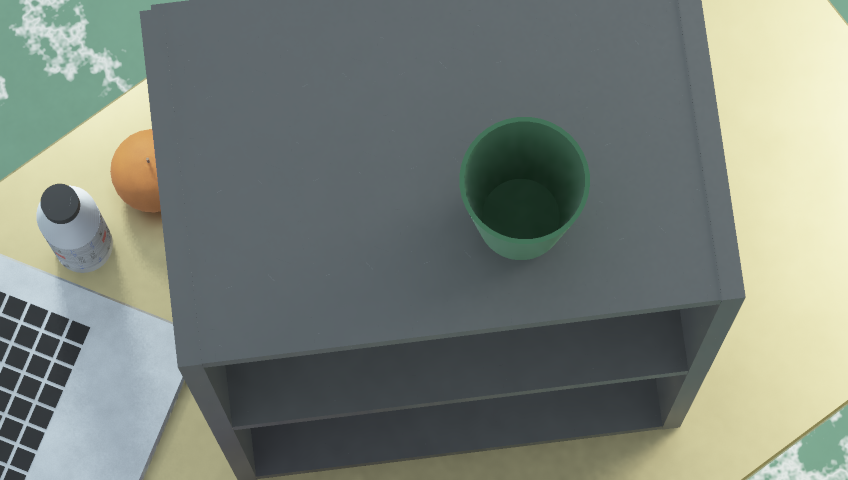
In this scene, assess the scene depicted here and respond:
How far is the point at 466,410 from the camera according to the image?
8.061 feet

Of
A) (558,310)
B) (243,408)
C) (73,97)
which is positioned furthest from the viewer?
(73,97)

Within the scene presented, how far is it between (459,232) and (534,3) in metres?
0.162

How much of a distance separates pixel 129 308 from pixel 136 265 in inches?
1.61

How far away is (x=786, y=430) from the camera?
2.467 m

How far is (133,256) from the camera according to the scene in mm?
2503

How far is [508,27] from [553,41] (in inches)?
1.22

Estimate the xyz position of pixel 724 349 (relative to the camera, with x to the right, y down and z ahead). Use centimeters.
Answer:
(25.0, 9.1, 248.2)

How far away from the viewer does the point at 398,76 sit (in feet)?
6.403

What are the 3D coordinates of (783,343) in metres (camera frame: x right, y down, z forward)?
(0.299, 0.086, 2.482)

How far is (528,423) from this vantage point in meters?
2.454

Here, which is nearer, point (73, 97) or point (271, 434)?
point (271, 434)

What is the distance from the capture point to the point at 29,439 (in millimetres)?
2458

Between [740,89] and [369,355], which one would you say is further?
[740,89]

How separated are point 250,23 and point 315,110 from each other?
0.073m

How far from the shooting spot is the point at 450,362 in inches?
86.17

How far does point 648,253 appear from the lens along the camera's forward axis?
75.81 inches
